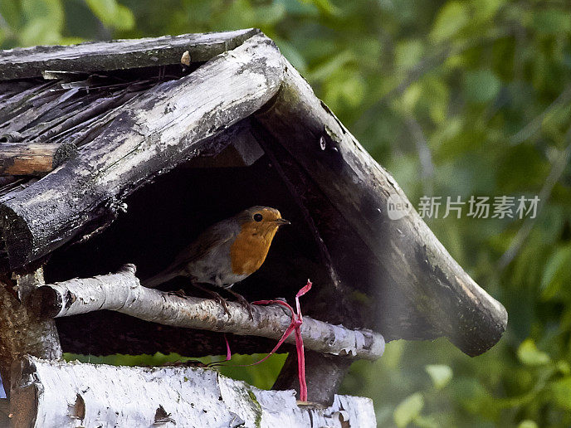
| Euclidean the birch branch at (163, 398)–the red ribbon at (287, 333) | 18.7 cm. |
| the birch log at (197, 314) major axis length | 29.9 cm. |
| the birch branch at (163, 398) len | 30.4 cm. |
